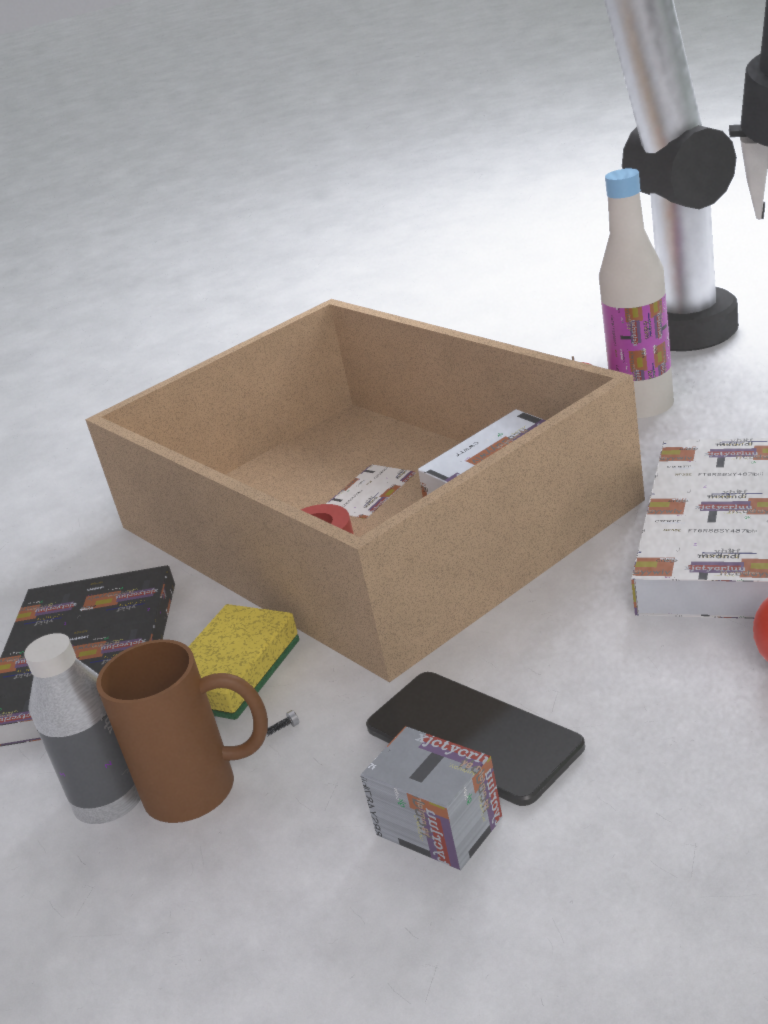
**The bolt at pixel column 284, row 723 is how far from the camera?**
Around 892 mm

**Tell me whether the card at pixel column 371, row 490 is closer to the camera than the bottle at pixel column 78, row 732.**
No

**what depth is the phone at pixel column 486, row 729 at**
Around 843 mm

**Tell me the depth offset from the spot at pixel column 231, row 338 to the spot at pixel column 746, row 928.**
Around -903 mm

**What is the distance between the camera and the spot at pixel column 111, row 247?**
Around 2032 mm

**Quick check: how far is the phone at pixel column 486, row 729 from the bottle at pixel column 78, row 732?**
Around 272 mm

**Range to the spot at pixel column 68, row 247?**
Around 2081 mm

